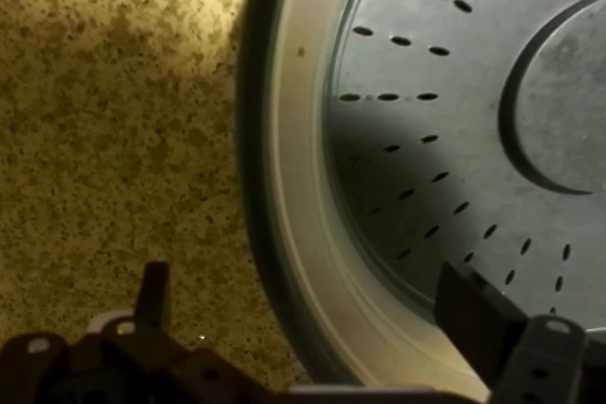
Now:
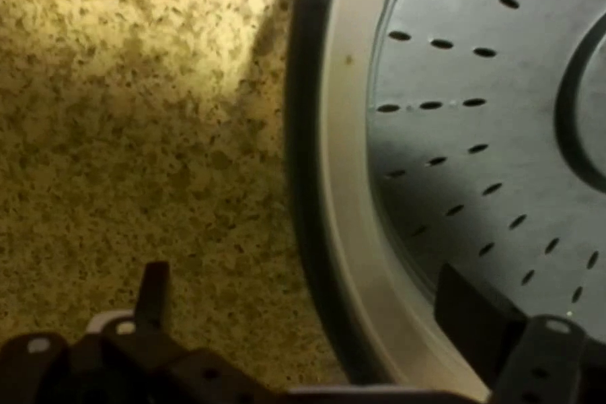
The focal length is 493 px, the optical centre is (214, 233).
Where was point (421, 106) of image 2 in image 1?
[379, 97]
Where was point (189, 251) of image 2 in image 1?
[163, 219]
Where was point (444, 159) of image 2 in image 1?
[398, 147]
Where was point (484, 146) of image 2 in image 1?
[435, 137]
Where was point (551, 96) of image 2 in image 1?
[496, 95]
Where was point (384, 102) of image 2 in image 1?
[346, 91]
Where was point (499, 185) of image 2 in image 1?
[446, 174]
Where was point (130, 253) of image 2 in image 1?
[109, 218]
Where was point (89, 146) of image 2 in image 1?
[75, 117]
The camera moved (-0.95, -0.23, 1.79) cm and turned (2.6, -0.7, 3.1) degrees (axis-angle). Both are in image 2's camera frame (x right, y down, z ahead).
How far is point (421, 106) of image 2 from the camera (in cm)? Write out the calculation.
In image 1: (379, 97)
Lens distortion: small
Without the rotation = (379, 97) rotated by (-2.6, 0.7, -3.1) degrees = (377, 112)
Parallax in x = 377 − 421 = -44 px
Pixels from centre = 377 − 214 = 163 px
Depth = (focal length × move right − pixels from centre × move ahead) / parallax = (493 × (-0.95) − 163 × 1.79) / (-44) = (-468.35 − 291.77) / (-44) = -760.12 / (-44) = 17.3 cm
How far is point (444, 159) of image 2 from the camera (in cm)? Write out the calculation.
In image 1: (398, 147)
Lens distortion: small
Without the rotation = (398, 147) rotated by (-2.6, 0.7, -3.1) degrees = (399, 160)
Parallax in x = 399 − 444 = -45 px
Pixels from centre = 399 − 214 = 185 px
Depth = (focal length × move right − pixels from centre × move ahead) / parallax = (493 × (-0.95) − 185 × 1.79) / (-45) = (-468.35 − 331.15) / (-45) = -799.5 / (-45) = 17.8 cm
